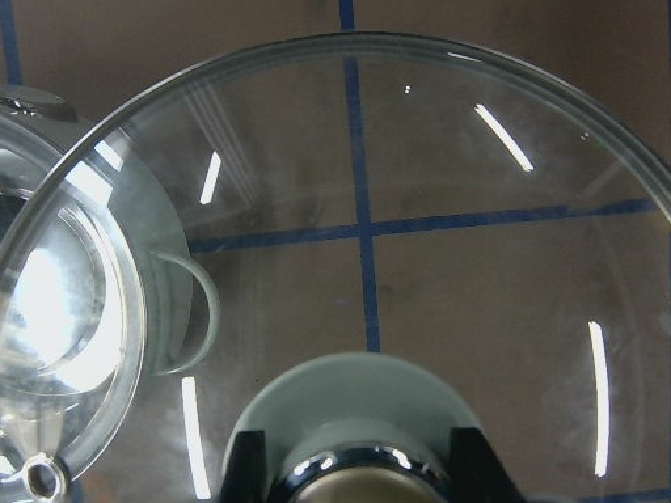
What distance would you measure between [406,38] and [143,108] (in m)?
0.09

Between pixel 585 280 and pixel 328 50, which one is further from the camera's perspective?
pixel 585 280

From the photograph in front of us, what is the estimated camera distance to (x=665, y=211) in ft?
0.68

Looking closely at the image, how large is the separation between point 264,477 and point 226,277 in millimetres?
266

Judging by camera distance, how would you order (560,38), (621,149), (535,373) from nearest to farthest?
(621,149), (560,38), (535,373)

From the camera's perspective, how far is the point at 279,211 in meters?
0.40

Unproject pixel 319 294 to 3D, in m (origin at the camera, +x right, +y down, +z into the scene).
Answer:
(-0.012, 0.031, 0.447)

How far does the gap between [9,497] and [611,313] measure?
408 millimetres

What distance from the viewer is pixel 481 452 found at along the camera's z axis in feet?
0.44

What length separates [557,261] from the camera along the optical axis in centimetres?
45.4

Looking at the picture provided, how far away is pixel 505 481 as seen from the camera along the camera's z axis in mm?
122

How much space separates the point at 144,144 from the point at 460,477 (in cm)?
15.6

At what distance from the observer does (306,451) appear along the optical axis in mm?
139

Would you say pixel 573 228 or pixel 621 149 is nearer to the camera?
pixel 621 149

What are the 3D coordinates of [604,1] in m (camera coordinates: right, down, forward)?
(0.192, -0.178, 0.433)

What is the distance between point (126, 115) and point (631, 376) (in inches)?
16.70

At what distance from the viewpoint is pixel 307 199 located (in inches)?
15.81

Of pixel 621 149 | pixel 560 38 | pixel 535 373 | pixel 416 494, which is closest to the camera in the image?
pixel 416 494

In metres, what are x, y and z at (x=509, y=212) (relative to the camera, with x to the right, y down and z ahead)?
(0.128, -0.029, 0.452)

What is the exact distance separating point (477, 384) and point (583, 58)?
0.25m

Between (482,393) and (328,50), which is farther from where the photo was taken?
(482,393)

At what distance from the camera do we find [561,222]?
1.476 feet

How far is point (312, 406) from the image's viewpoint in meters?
0.15
